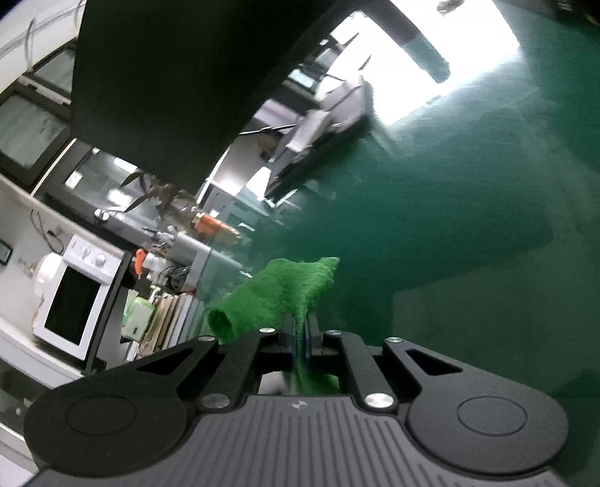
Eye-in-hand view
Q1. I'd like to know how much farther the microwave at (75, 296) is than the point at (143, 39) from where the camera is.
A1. 522mm more distance.

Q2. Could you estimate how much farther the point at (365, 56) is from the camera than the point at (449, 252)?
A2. 440mm more distance.

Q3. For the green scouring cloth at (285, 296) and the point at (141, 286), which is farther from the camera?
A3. It's the point at (141, 286).

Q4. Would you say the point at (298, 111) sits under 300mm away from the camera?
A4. no

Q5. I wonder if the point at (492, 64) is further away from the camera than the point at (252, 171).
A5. no

